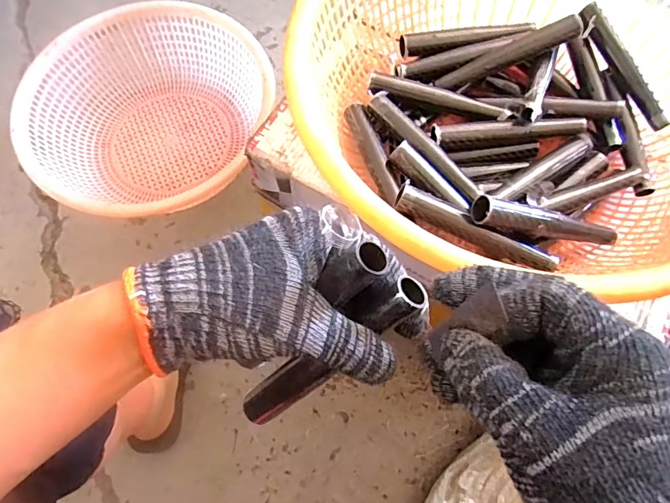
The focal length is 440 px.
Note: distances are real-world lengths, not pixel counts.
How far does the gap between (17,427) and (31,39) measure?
0.991 metres

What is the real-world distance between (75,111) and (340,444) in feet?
2.359

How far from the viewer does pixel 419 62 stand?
46.4 cm

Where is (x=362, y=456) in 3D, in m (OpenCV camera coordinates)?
(0.040, 0.294, 0.636)

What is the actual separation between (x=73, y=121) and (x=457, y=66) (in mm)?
672

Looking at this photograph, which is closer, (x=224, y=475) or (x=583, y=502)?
(x=583, y=502)

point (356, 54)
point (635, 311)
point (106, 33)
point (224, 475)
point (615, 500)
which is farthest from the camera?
point (106, 33)

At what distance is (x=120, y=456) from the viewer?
640 mm

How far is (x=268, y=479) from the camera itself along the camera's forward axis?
24.62 inches

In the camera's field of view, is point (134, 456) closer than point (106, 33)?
Yes

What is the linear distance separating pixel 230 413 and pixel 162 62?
64.4 centimetres

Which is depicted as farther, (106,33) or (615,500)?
(106,33)

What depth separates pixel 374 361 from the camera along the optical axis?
0.209m

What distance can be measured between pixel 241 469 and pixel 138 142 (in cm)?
59.2

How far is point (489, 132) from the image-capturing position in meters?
0.429

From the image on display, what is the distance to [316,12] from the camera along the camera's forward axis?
38.9 cm

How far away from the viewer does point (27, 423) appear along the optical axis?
18.2cm

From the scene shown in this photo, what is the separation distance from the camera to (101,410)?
20.8cm

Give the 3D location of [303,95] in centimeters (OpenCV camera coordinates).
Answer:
(-2.4, -12.1, 34.5)

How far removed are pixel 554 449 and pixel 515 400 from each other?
0.065ft

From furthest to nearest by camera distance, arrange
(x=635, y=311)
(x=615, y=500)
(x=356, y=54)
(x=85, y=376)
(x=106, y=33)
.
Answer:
(x=106, y=33) → (x=356, y=54) → (x=635, y=311) → (x=85, y=376) → (x=615, y=500)

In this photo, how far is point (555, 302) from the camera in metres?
0.177

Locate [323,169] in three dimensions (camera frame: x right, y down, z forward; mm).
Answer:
(-8, -60, 322)
